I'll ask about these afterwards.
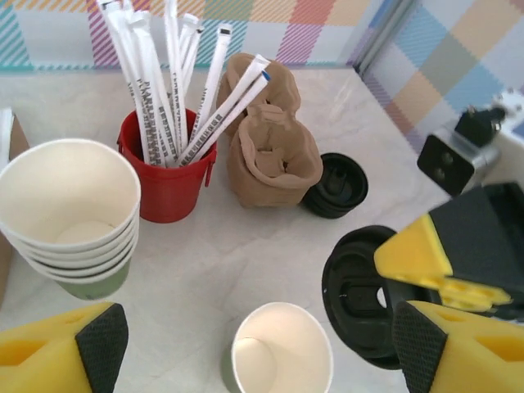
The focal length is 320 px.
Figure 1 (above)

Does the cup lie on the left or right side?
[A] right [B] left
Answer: [B] left
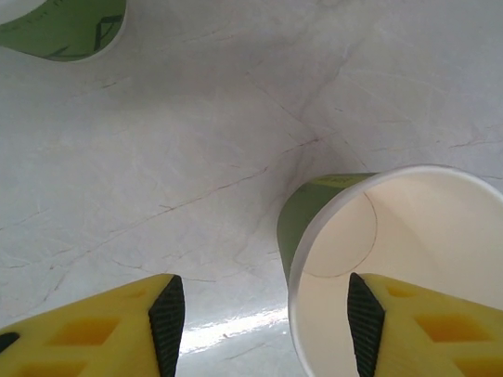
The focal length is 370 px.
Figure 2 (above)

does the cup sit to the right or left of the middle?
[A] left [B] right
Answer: [B] right
